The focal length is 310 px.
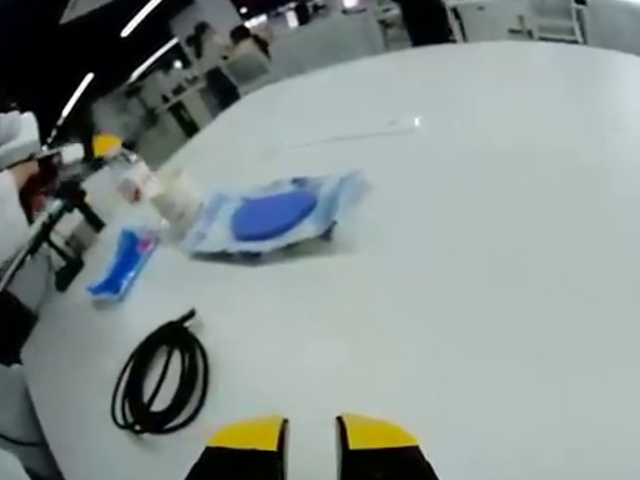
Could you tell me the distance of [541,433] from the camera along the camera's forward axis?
0.111 m

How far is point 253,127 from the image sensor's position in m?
0.697

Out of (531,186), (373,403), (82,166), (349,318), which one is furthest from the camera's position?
(82,166)

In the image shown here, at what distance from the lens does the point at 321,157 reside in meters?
0.425

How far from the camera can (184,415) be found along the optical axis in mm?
204

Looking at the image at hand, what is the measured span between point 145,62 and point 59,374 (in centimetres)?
510.2

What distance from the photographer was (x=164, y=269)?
0.382 metres

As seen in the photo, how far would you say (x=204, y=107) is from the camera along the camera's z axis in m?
3.851

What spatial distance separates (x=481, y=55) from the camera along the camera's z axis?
1.892ft

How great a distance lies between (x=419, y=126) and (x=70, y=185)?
84.7 centimetres

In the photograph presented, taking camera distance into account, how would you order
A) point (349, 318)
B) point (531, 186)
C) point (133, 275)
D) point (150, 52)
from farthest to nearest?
point (150, 52) → point (133, 275) → point (531, 186) → point (349, 318)

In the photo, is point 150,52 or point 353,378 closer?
point 353,378

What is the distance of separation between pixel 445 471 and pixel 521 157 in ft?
0.980

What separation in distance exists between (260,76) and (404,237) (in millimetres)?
2831

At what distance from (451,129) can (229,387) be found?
0.380 meters

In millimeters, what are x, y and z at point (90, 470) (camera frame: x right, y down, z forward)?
(-228, 222, 182)

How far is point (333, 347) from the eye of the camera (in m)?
0.206

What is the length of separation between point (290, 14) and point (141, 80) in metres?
2.604

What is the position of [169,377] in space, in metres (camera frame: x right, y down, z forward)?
(-0.137, 0.122, 0.240)

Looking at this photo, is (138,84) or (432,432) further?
(138,84)

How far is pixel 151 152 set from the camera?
14.391 feet

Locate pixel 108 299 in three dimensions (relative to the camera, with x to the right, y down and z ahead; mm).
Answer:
(-327, 83, 399)

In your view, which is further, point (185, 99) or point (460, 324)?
point (185, 99)
